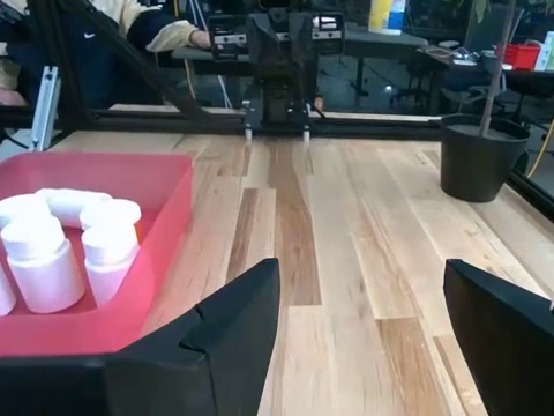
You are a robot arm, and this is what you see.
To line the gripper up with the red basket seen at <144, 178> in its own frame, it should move 21.6cm to the left and 5.7cm down.
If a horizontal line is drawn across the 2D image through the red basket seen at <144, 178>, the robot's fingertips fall below it.
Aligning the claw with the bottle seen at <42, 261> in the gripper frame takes 22.9cm to the left and 8.0cm down.
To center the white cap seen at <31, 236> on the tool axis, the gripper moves 23.1cm to the left and 5.9cm down.
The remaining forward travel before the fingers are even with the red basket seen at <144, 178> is 29.6cm.
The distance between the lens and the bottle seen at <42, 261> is 27.8cm.
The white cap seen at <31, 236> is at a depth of 27.1cm.
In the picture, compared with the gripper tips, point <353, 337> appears lower.
